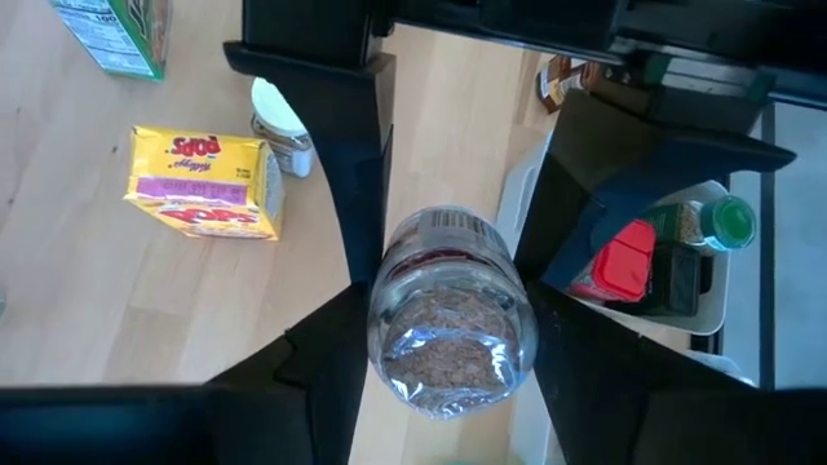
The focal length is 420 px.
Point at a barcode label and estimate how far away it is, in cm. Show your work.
Position in the image: (437, 218)
Edges: (424, 216), (499, 235)
Apparent span = √((499 − 424)² + (235 − 216)²) = 77 px
Real span ≈ 2.3 cm
Distance from the camera = focal length × real span / apparent span = 420 × 2.3 / 77 = 12.5 cm
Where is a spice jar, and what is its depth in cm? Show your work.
Position in the image: (713, 226)
Edges: (697, 202), (706, 254)
Apparent span = √((706 − 697)² + (254 − 202)²) = 53 px
Real span ≈ 4.5 cm
Distance from the camera = focal length × real span / apparent span = 420 × 4.5 / 53 = 35.7 cm
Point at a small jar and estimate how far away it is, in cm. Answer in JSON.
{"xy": [277, 124], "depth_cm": 25.7}
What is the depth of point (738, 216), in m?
0.34
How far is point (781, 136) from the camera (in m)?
1.70
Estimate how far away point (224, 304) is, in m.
0.33
